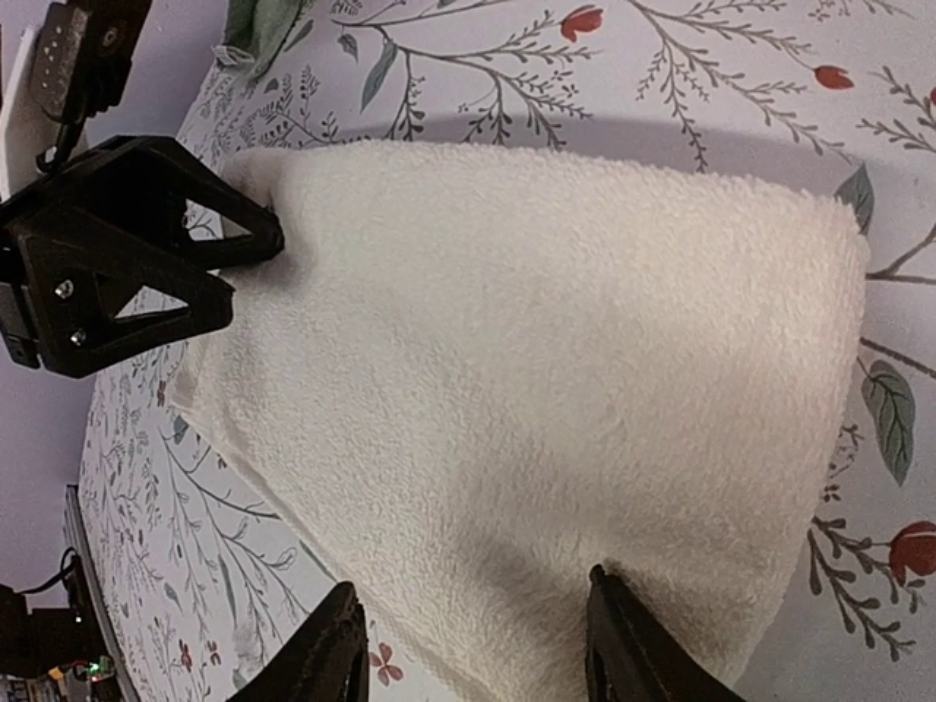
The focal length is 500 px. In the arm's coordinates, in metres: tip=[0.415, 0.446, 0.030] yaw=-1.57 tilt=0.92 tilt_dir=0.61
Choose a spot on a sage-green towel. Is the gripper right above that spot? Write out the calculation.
Sage-green towel: at (258, 28)
Spot straight below the gripper: (517, 588)
Error right in the image ≈ -0.187 m
Error up in the image ≈ 0.330 m
Image right, in the arm's axes = (cos(yaw), sin(yaw)) = (cos(-1.57), sin(-1.57)) = (0.001, -1.000)
Image up, in the arm's axes = (-sin(yaw), cos(yaw)) = (1.000, 0.001)
Move = error right · image right + error up · image up = -0.187 · (0.001, -1.000) + 0.330 · (1.000, 0.001) = (0.330, 0.187) m
New position = tip + move = (0.415, 0.446) + (0.330, 0.187) = (0.745, 0.633) m
Distance to move = √(0.330² + 0.187²) = 0.379 m
Lined up (within 0.02 m)? 0.379 ≥ 0.02, so no
